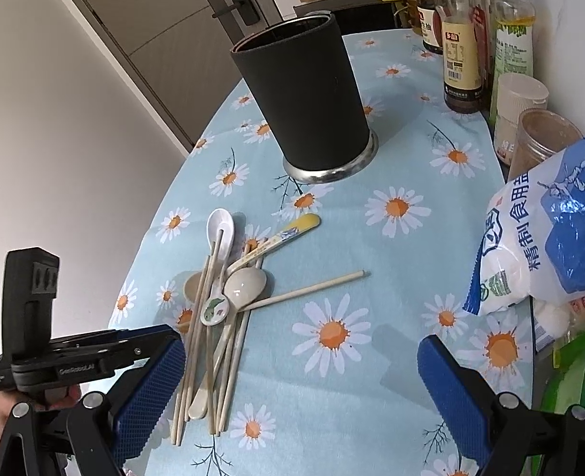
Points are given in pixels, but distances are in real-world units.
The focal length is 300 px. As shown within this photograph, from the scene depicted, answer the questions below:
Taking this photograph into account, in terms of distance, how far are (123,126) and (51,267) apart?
153.2 cm

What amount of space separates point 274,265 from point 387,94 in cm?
30.7

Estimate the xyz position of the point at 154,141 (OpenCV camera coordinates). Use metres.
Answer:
(-0.841, -0.596, 1.589)

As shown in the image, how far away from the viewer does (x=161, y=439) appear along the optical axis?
21.9cm

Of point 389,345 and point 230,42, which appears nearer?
point 389,345

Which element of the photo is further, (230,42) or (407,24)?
(230,42)

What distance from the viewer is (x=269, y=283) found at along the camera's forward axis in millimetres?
277

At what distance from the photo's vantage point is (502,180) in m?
0.235

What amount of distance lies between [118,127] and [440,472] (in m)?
1.787

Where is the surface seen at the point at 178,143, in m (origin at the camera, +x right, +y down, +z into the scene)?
(-0.735, -0.617, 1.740)

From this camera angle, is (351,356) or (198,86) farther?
(198,86)

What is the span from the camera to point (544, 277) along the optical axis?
0.134 m

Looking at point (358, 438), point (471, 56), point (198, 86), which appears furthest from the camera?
point (198, 86)

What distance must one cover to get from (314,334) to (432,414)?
11.5 centimetres

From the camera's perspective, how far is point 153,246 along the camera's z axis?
385 millimetres

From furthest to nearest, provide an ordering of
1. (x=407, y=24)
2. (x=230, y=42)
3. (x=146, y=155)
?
(x=146, y=155)
(x=230, y=42)
(x=407, y=24)

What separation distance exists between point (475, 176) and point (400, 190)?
8.3 cm

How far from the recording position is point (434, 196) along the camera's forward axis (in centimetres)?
26.3

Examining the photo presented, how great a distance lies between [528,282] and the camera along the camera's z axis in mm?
152

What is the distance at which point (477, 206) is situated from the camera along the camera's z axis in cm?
23.7

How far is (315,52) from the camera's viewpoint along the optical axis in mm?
216

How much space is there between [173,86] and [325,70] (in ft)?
4.928

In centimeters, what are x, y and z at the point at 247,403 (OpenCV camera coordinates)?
(-3.9, 13.7, 21.7)
